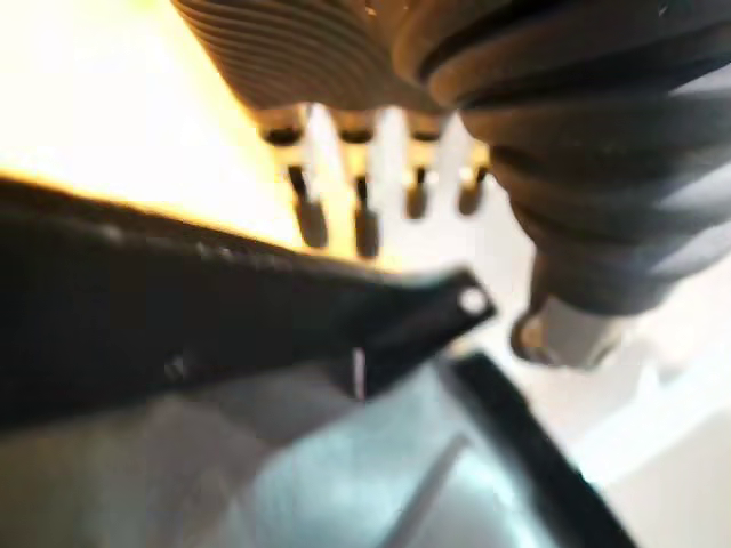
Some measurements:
Does the spot at pixel (290,474) lie beyond 50 mm of the camera?
yes
Who's farther from the camera here, the spot at pixel (49,98) or the spot at pixel (489,25)? Use a full sentence.
Of the two, the spot at pixel (49,98) and the spot at pixel (489,25), the farther is the spot at pixel (49,98).
Where along the depth axis is the spot at pixel (43,418), counting from the camera? Use a full sentence.
Relative to the camera, the spot at pixel (43,418) sits at a depth of 81 mm.
Which is at less depth: the spot at pixel (159,87) or the spot at pixel (556,114)? Use a full sentence.
Weighing the spot at pixel (159,87) against the spot at pixel (556,114) for camera distance, the nearer is the spot at pixel (556,114).
